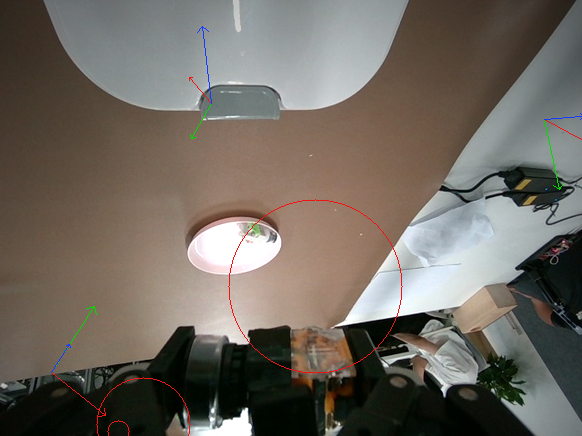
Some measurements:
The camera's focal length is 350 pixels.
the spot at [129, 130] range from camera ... 0.45 metres.
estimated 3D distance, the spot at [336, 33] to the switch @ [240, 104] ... 0.09 metres.
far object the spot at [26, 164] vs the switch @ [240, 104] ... The spot at [26, 164].
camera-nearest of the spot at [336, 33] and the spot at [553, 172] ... The spot at [336, 33].
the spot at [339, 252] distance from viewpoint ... 0.83 metres.
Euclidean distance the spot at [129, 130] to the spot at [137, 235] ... 0.23 metres.
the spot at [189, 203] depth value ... 0.58 metres.
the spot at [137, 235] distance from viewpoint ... 0.62 metres.
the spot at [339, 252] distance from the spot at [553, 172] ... 0.50 metres.
